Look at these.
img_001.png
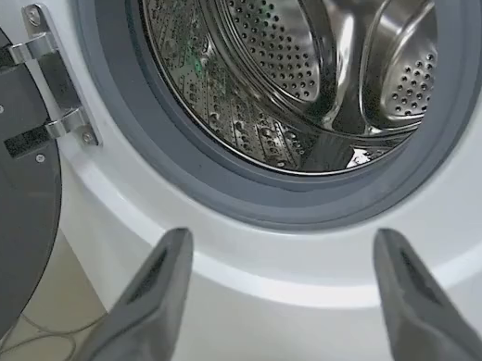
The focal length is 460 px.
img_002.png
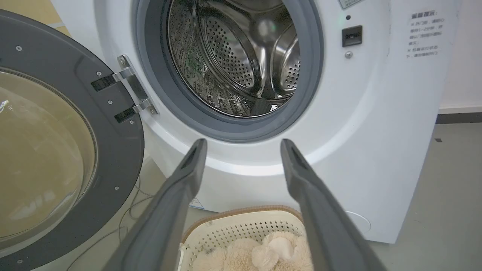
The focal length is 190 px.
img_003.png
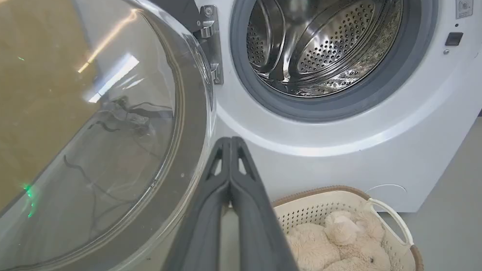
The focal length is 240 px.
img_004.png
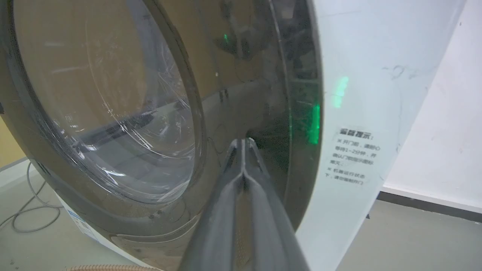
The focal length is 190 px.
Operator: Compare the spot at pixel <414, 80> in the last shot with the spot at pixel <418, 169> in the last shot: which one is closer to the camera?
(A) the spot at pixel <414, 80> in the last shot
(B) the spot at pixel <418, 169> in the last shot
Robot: A
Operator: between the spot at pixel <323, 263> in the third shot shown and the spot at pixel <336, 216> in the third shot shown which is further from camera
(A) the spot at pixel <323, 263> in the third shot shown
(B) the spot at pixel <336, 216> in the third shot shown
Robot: B
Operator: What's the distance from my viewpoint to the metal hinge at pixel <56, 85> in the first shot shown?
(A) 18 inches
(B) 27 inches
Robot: A
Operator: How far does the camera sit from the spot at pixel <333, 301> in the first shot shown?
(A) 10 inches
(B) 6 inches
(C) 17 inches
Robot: C
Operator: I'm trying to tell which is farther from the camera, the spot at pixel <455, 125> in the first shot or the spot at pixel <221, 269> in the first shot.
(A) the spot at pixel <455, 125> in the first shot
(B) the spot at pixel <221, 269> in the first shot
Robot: B
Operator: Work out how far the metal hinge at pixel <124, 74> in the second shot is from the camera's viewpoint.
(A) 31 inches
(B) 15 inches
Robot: B
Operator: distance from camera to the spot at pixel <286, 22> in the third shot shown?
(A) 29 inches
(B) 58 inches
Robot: A
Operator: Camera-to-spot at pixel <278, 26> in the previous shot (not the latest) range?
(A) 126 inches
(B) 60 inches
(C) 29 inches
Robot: C
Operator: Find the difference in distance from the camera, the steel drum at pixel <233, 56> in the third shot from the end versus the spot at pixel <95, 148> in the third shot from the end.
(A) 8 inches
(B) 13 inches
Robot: B
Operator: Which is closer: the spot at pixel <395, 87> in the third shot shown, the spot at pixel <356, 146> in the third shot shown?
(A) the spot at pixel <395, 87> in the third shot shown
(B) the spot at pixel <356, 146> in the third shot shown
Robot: A
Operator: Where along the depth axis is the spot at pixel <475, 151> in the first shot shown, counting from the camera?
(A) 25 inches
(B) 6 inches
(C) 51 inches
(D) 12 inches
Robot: D
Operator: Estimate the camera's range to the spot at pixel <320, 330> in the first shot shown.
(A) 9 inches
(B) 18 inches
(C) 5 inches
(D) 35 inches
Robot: B
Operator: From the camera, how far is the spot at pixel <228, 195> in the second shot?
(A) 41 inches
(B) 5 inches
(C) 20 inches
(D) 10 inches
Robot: C
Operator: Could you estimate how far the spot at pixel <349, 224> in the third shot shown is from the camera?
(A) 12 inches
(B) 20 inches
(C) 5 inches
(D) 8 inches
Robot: B
